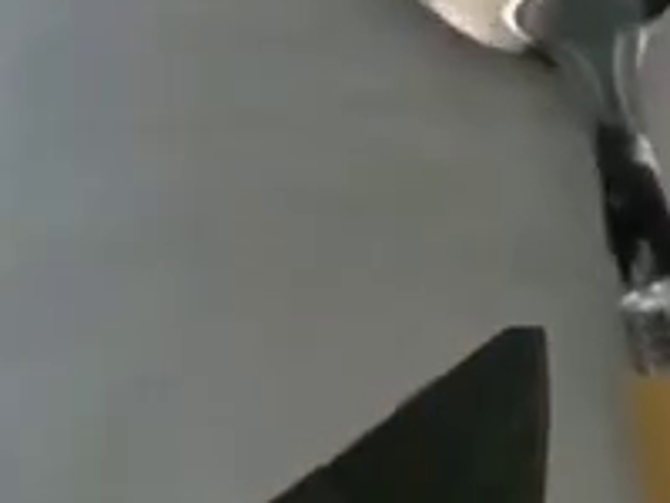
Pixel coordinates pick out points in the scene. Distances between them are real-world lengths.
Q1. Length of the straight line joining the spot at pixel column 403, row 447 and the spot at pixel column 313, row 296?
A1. Just about 5.2 centimeters.

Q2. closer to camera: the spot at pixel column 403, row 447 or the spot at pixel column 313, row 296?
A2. The spot at pixel column 403, row 447 is in front.

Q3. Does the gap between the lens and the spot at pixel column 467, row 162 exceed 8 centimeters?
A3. Yes

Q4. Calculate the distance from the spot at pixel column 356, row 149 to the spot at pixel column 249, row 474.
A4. Around 4.3 centimeters.

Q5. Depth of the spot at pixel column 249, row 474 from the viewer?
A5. Its depth is about 13.9 centimeters.

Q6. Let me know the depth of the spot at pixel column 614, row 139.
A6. 11.6 centimeters or so.

